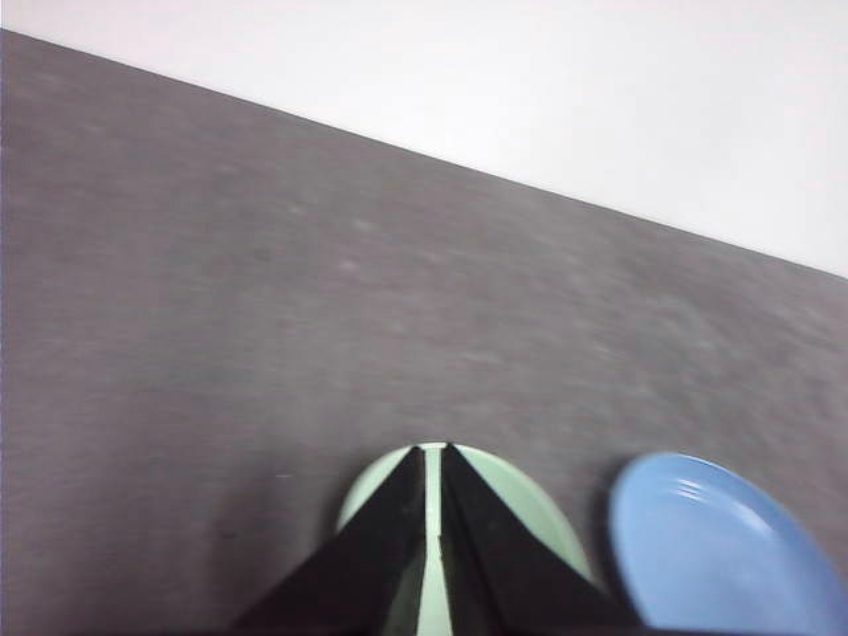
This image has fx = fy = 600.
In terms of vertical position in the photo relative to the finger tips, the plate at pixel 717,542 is further down.
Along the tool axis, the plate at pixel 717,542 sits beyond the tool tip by 26.0cm.
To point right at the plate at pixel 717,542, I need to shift 21.0cm right and 24.4cm down.
